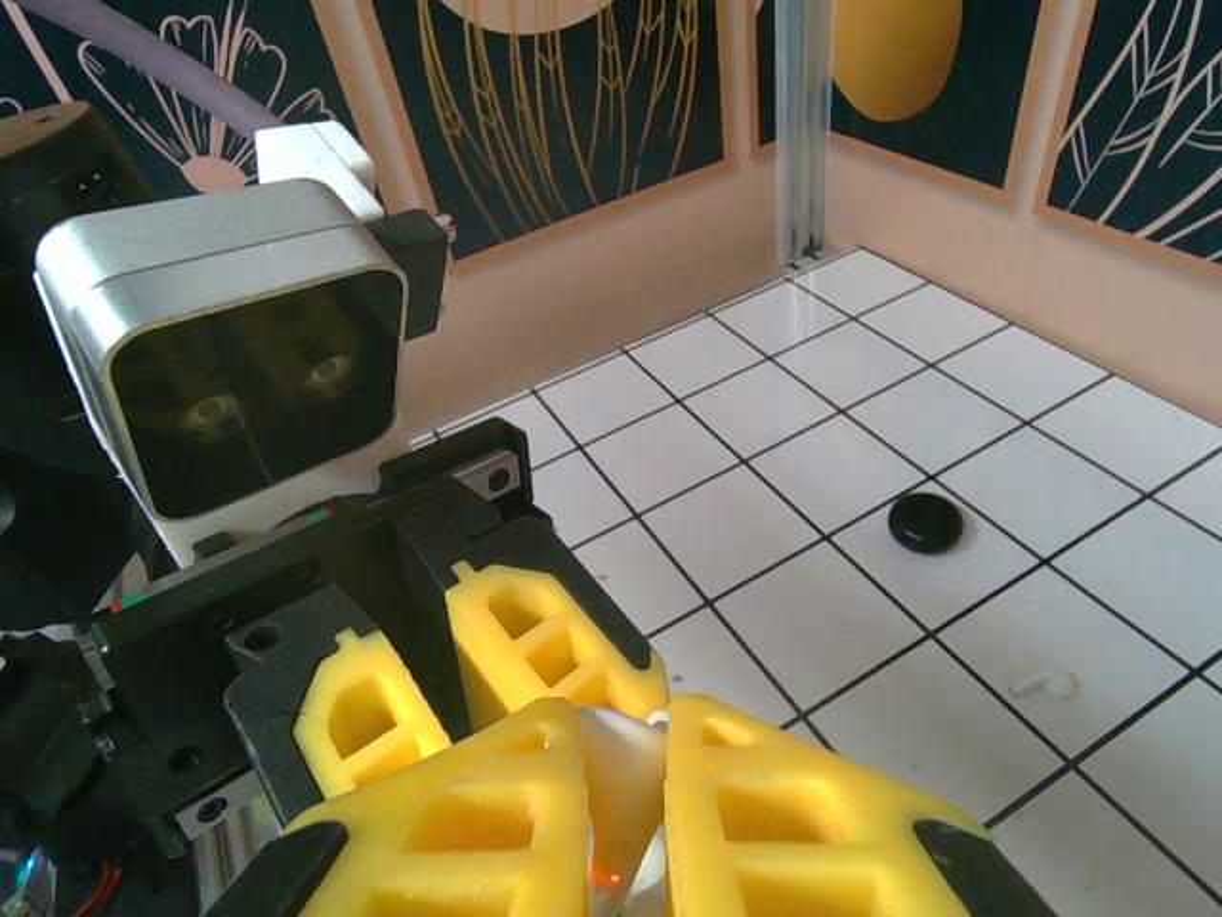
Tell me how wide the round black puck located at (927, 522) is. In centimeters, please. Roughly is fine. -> Around 5 centimeters, I'd say.
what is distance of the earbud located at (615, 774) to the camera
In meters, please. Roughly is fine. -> It's 0.09 meters away.
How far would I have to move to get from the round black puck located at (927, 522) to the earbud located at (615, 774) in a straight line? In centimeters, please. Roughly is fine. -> approx 48 centimeters
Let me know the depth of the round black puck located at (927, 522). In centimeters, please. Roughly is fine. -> I'd say 52 centimeters.
